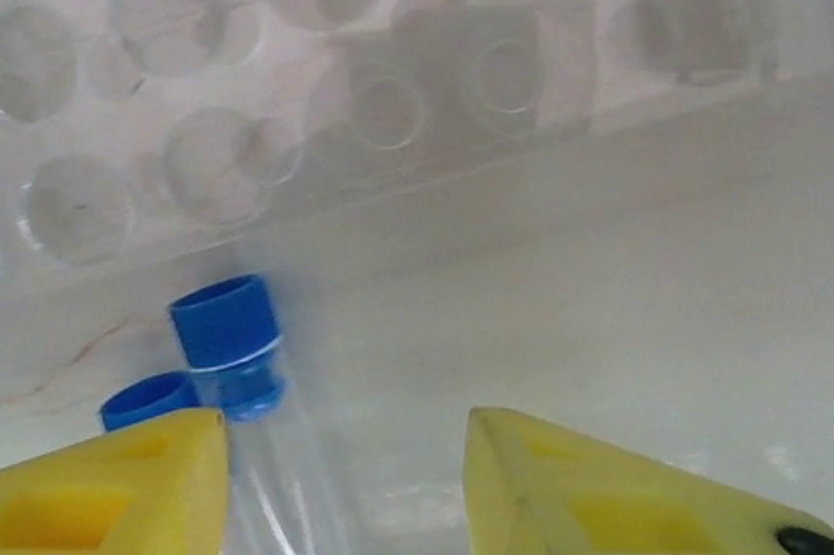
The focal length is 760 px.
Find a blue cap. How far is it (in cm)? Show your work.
Location: (153, 397)
Endpoints: (98, 413), (191, 385)
Span in the image = √((191 − 98)² + (413 − 385)²) = 97 px
True span ≈ 1.6 cm
Depth = focal length × true span ÷ span in the image = 760 × 1.6 ÷ 97 = 12.5 cm
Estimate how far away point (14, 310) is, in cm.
13.3
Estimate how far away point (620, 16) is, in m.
0.113
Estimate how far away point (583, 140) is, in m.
0.116
